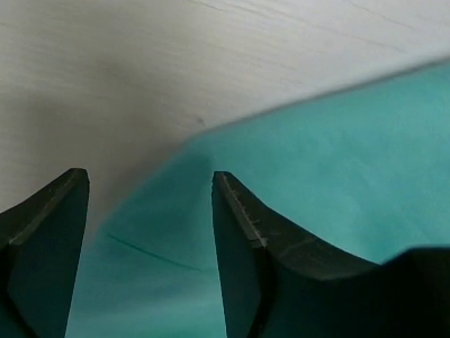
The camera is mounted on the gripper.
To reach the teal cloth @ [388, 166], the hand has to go right.
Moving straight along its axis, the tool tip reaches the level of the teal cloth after 1.5 cm.
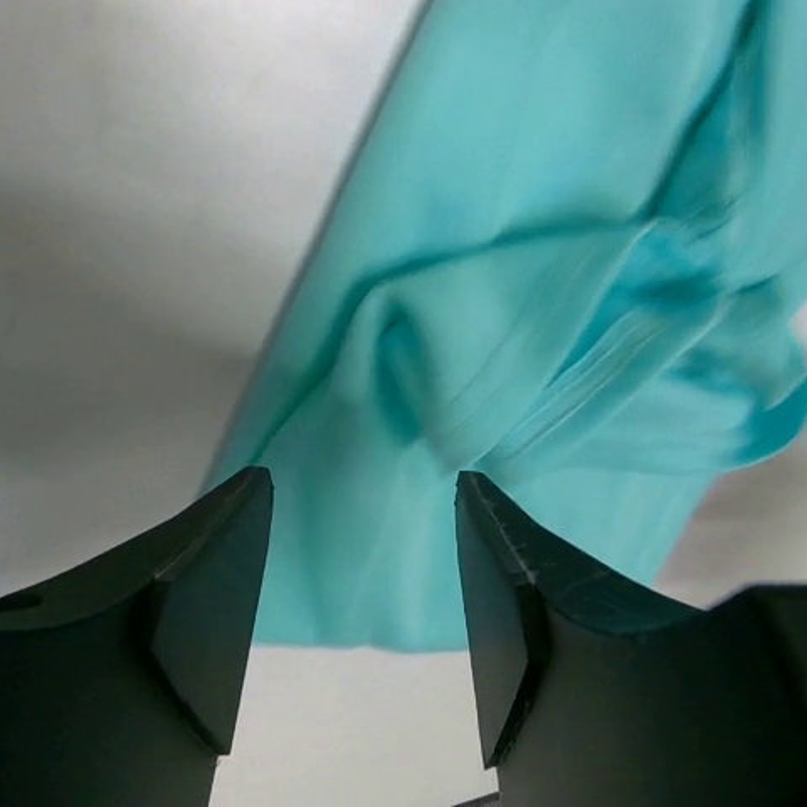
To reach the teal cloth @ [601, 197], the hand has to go right.
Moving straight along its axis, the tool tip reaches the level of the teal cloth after 9.5 cm.
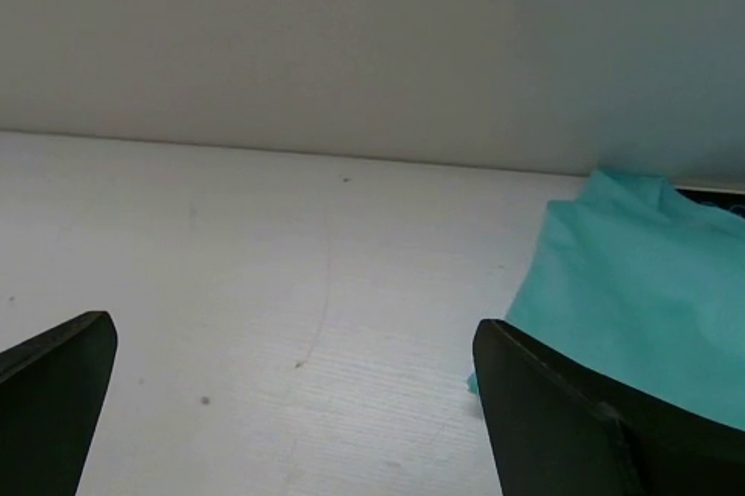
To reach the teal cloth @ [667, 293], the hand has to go right.
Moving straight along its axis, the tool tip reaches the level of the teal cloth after 15.9 cm.
